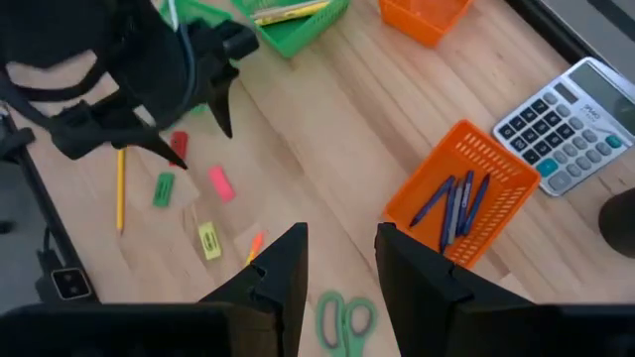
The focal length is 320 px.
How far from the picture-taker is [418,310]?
74 mm

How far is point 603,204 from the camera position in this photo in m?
0.40

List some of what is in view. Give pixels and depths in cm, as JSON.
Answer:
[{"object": "orange bin", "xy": [466, 202], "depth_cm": 41.0}]

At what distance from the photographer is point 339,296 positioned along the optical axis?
1.339 feet

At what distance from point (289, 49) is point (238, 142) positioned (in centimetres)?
15.2

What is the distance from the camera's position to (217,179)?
45.7cm

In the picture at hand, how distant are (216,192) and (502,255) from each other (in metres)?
0.39

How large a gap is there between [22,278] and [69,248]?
0.08 metres

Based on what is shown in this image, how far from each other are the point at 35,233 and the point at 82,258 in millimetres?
88

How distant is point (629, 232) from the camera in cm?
35.1

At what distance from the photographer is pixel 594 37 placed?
435 millimetres

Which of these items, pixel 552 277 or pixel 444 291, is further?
pixel 552 277

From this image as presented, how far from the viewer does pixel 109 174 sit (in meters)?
0.48

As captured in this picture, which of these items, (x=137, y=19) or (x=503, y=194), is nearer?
(x=137, y=19)

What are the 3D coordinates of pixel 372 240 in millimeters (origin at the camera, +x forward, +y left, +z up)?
(421, -75, -78)

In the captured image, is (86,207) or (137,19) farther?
(86,207)

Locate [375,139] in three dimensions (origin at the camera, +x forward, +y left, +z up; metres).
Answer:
(0.449, -0.084, 0.058)

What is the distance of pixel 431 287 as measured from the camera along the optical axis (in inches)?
2.65
